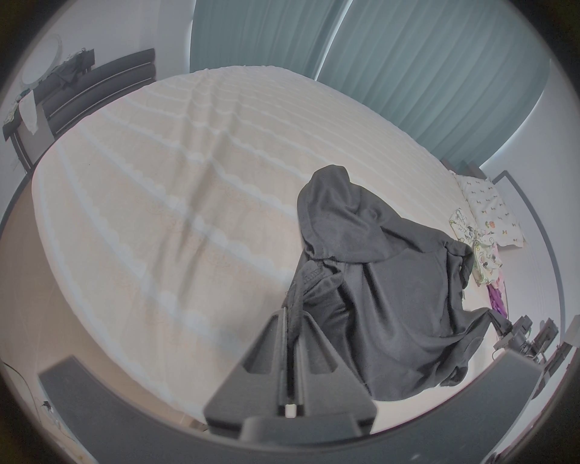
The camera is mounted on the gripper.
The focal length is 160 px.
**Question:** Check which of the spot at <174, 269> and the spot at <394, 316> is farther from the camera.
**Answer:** spot at <394, 316>

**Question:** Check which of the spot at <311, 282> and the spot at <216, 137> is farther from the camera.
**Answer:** spot at <216, 137>

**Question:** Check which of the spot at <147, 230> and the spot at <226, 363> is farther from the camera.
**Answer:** spot at <147, 230>

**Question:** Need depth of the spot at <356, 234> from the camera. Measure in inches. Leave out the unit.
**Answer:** 7.0

